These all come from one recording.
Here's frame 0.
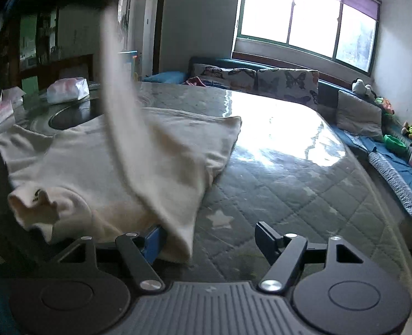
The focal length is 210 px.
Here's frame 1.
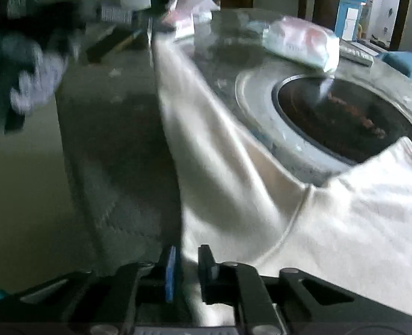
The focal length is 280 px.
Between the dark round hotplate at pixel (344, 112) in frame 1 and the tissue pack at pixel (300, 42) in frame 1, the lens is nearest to the dark round hotplate.
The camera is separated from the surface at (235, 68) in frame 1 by 42 centimeters.
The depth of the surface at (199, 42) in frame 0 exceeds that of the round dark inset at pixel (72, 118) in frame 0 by 148 centimeters.
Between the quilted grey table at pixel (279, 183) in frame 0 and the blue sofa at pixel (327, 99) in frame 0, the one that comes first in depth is the quilted grey table.
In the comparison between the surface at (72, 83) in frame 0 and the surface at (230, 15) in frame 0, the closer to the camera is the surface at (72, 83) in frame 0.
